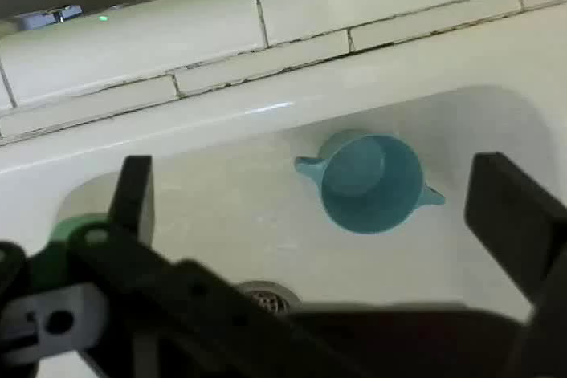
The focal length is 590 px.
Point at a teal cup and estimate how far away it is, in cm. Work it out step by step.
Pixel: (365, 172)
Edge pixels: (338, 133), (395, 225)
Size in pixels = sqrt((395 - 338)**2 + (225 - 133)**2) = 108 px
Actual size ~ 9.8 cm
Distance = focal length * actual size / size in pixels = 590 * 9.8 / 108 = 53.5 cm
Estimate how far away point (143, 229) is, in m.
0.13
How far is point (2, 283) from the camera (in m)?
0.10
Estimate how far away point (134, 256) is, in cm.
10.9
